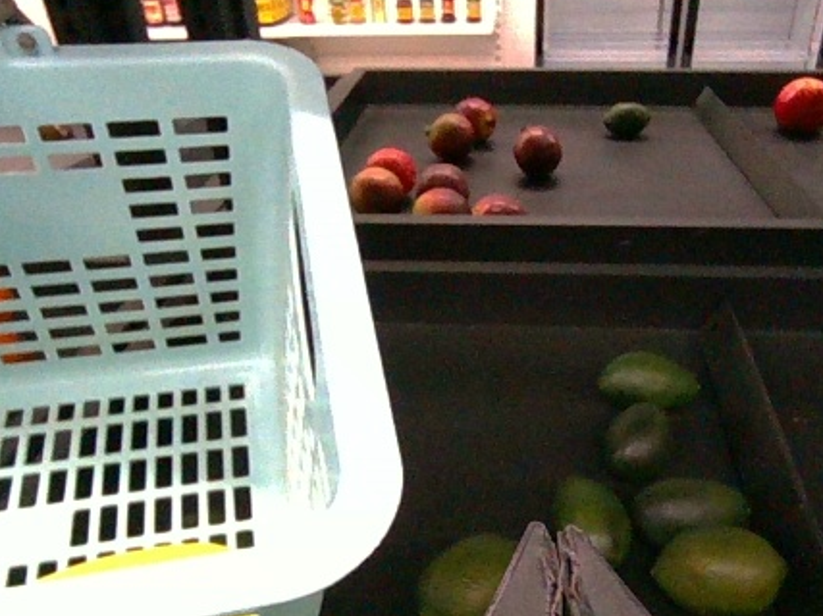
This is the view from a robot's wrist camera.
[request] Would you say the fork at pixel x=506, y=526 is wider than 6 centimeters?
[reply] I don't see a fork.
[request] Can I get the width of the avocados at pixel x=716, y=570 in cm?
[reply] 8.3 centimeters.
